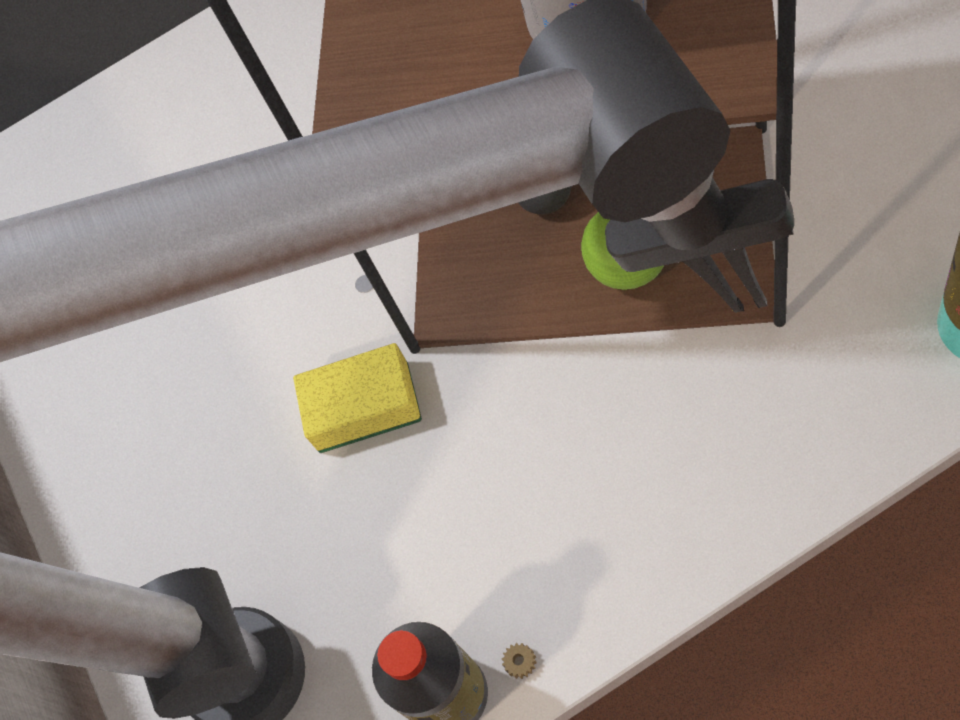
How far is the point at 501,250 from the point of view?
109.1cm

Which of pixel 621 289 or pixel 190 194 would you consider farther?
pixel 621 289

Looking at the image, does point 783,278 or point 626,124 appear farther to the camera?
point 783,278

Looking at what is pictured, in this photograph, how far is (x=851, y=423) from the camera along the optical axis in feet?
3.17

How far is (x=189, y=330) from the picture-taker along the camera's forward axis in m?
1.13

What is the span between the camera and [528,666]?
0.93 metres

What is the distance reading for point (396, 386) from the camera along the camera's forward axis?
1.02 metres

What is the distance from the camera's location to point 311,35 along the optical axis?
4.126ft

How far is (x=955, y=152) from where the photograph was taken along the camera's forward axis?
3.442 feet

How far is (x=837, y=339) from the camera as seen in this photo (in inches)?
39.28

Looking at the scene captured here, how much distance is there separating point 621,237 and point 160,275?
30.5 cm

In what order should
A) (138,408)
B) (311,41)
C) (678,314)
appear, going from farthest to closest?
(311,41), (138,408), (678,314)

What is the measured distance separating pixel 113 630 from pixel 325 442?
0.30 meters

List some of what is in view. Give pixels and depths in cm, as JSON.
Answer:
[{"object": "gear", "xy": [513, 655], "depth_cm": 93.1}, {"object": "bottle", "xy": [428, 675], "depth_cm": 82.7}]

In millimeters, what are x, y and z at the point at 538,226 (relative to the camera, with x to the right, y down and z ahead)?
(52, -118, 1094)

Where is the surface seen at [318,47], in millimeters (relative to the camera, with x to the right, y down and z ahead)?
(-163, -316, 1249)

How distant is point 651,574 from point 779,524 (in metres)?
0.10

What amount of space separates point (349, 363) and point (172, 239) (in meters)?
0.54
